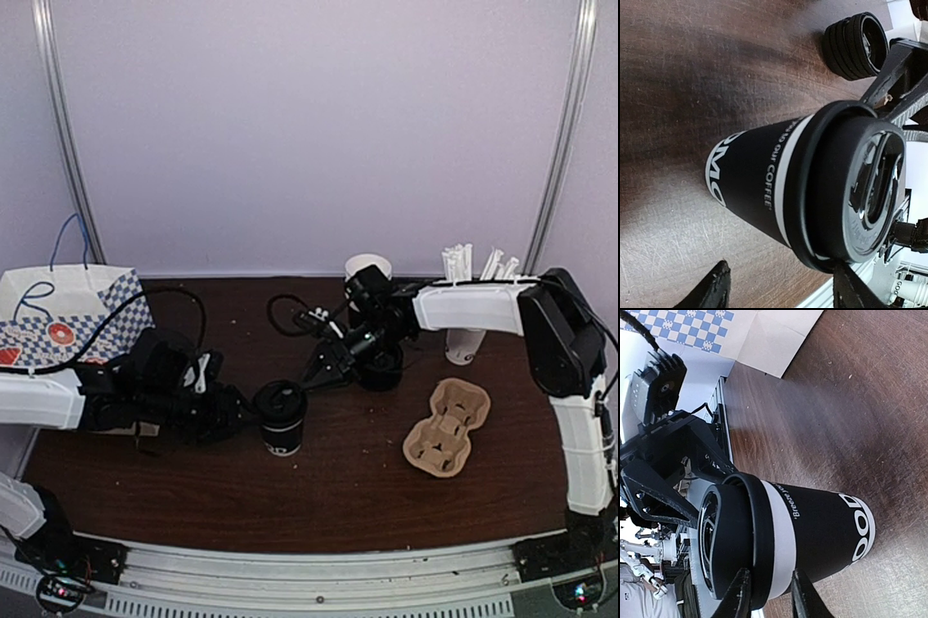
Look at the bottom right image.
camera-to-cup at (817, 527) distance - 11.7 centimeters
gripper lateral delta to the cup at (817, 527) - 2.5 centimeters right
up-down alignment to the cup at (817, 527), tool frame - 0.6 centimeters up
